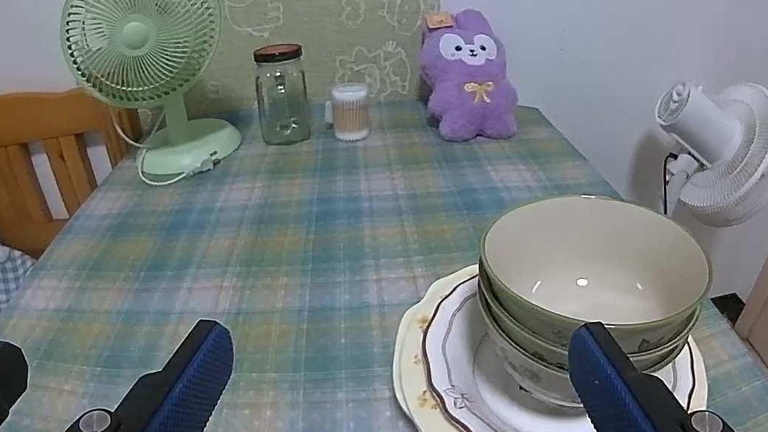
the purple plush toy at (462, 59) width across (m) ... 0.12
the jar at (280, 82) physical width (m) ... 0.07
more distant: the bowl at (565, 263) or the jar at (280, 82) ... jar
